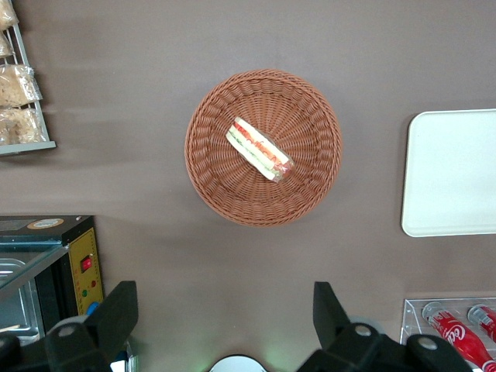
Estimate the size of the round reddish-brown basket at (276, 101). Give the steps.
Real size: about 29.0 cm
Edge pixels: (185, 148), (341, 148)
Size in the image = 341 - 185 = 156 px
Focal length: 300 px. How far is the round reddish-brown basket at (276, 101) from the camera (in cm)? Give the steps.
Distance = focal length * real size / size in the image = 300 * 29.0 / 156 = 55.8 cm
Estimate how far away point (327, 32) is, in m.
0.566
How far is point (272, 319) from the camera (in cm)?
70.7
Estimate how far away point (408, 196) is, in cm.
63.9
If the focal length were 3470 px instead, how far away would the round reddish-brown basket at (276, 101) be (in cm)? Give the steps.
Distance = focal length * real size / size in the image = 3470 * 29.0 / 156 = 645.1 cm
